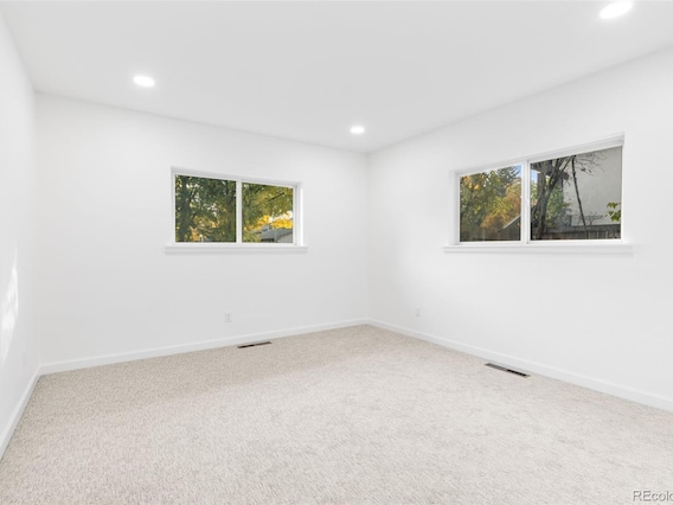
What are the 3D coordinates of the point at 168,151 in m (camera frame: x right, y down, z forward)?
(-1.73, -1.04, 3.71)

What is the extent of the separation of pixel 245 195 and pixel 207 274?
1.07 metres

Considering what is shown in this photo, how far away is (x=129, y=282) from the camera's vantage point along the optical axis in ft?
11.5

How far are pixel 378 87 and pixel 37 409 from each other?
3.49 m

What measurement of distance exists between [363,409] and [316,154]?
3.29 metres

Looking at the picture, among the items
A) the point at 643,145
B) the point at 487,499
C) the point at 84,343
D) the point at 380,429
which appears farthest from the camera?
the point at 84,343

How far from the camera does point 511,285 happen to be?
3438 mm

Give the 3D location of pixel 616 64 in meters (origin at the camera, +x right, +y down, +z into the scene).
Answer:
(2.07, -1.39, 2.73)

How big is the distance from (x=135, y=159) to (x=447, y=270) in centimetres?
343

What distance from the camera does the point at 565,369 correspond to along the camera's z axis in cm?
304

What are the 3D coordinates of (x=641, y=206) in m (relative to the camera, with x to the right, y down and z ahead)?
(2.16, -0.32, 2.62)

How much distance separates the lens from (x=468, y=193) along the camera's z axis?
4034mm

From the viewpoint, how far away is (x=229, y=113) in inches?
142

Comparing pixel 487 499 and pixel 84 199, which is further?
pixel 84 199

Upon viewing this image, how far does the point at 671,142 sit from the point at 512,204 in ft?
4.16

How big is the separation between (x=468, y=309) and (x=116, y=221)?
3.61 m

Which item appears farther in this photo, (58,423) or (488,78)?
(488,78)

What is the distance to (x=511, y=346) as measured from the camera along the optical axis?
11.3ft

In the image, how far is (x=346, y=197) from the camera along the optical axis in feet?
16.4

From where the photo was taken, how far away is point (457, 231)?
4.11m

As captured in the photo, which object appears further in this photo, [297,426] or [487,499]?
[297,426]

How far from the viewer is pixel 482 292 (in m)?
3.68

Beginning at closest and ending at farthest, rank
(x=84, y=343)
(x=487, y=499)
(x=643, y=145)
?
(x=487, y=499) → (x=643, y=145) → (x=84, y=343)
